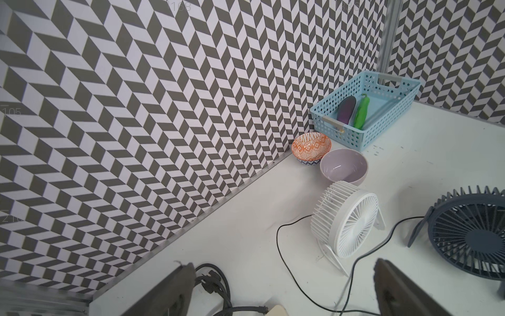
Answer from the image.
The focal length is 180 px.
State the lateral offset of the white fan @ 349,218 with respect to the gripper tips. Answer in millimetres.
right by 145 millimetres
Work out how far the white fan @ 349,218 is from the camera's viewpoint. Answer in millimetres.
300 millimetres
